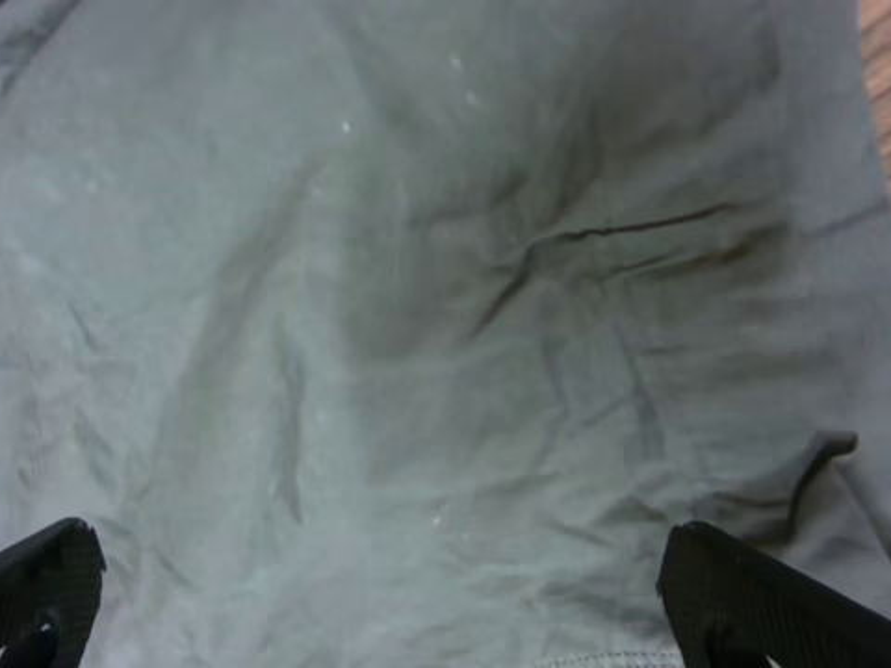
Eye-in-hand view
For the fingertips to be even with the grey cloth at column 392, row 297, the arm must advance 12 centimeters.
